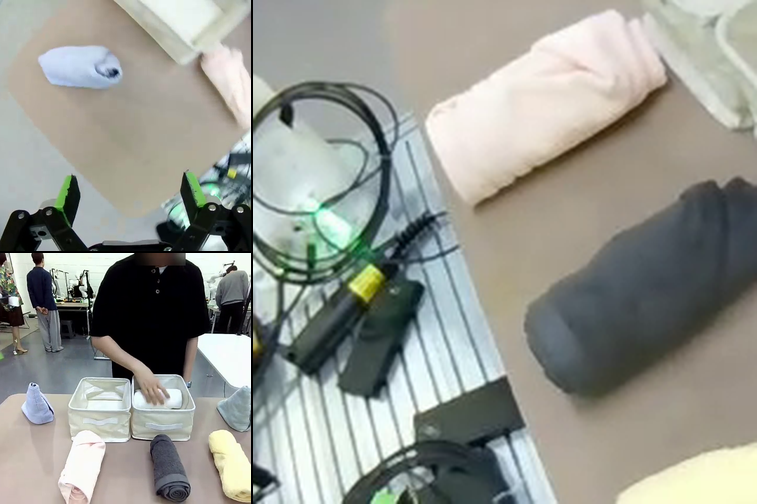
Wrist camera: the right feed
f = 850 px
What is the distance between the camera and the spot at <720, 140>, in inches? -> ~28.7in
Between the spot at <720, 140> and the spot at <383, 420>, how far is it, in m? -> ~0.494m
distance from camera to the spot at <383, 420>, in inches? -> ~37.7in
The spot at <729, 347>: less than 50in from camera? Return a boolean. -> true
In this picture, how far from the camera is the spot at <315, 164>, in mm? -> ~1095mm
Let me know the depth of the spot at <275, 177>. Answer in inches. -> ~42.2in
